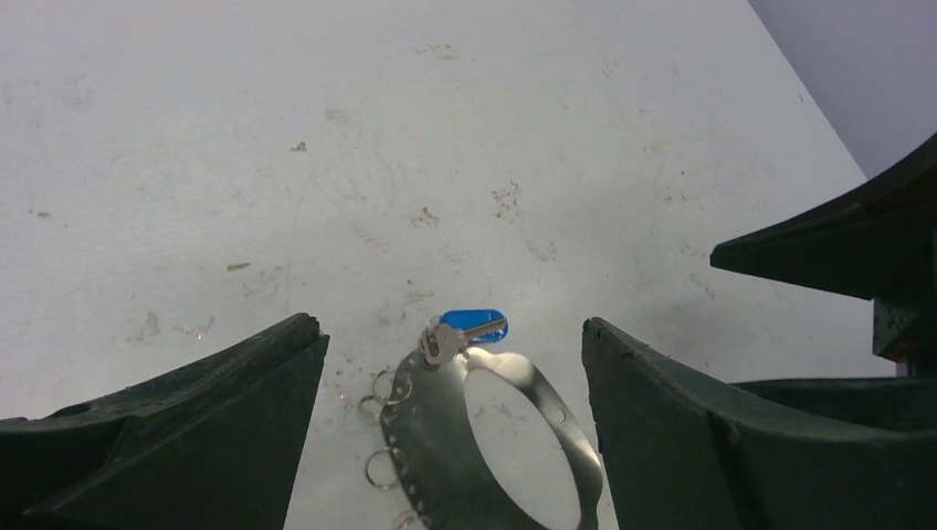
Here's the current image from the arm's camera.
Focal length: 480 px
- Would going 0.05 m forward leave the gripper's fingertips short of the blue tag located at (463, 319)?
(a) No
(b) Yes
- b
- Is the silver key located at (443, 341) inside the sphere of radius 0.1 m centered on the gripper fingertips?
(a) Yes
(b) No
- b
